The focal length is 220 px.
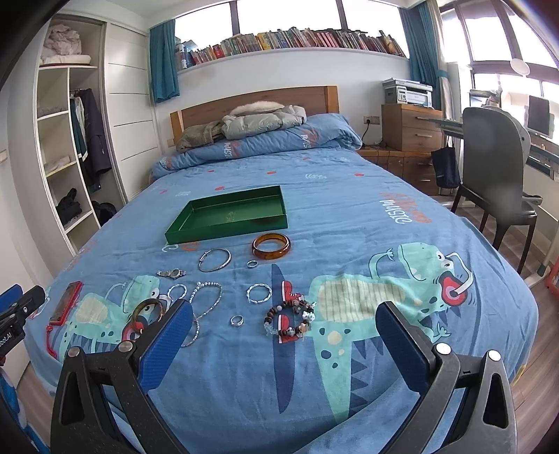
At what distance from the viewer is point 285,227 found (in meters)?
0.482

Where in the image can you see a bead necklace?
(206,300)

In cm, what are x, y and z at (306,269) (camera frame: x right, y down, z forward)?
(3.7, 5.2, 36.2)

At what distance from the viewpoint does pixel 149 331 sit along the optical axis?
0.072 meters

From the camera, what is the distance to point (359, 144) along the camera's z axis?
1.423m

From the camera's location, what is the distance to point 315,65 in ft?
4.814

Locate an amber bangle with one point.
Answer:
(271, 246)

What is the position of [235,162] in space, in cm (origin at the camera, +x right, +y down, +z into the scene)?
(-30.7, -47.2, 126.8)

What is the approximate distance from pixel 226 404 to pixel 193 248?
1.128 feet

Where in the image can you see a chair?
(496, 175)

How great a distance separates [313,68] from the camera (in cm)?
148.5

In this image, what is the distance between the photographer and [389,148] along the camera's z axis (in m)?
1.617

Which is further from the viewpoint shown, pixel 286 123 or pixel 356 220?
pixel 286 123

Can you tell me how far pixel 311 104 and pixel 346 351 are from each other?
1.924m

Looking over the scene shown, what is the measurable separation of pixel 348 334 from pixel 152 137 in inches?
88.77

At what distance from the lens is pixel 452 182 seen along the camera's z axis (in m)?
1.329

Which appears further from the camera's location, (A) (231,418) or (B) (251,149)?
(B) (251,149)

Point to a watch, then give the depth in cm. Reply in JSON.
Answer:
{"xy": [171, 272], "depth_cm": 39.3}

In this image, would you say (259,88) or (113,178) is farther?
(259,88)

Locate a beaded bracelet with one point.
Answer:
(290, 323)

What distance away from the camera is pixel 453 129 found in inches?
39.57

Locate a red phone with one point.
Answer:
[65,302]

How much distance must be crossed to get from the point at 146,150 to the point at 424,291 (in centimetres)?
218.3
